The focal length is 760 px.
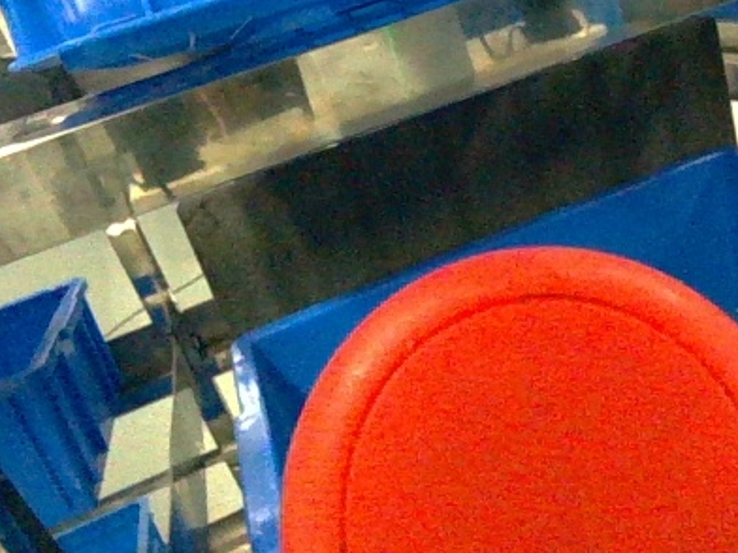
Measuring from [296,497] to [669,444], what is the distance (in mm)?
33

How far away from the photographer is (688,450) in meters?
0.060

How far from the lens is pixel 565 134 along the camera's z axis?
2.072 ft

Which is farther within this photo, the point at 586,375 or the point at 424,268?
the point at 424,268

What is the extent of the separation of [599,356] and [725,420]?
0.012m

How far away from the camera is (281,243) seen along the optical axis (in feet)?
1.998

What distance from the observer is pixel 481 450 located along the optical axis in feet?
0.219

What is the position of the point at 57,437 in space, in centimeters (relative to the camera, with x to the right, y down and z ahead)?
(-31.1, 16.2, 81.4)

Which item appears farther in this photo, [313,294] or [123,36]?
[313,294]

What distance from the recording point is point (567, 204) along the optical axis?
0.649 meters

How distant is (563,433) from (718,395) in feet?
0.045

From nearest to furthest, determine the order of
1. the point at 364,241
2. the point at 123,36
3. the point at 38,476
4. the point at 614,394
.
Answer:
1. the point at 614,394
2. the point at 123,36
3. the point at 364,241
4. the point at 38,476

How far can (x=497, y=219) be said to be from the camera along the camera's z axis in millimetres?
640

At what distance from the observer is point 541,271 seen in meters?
0.066

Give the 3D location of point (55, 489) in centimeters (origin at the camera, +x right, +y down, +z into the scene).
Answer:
(-31.4, 21.5, 81.8)

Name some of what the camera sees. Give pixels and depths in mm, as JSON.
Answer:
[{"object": "red button", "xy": [558, 473], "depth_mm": 66}]

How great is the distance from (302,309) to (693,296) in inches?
22.46

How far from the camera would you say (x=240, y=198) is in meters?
0.595
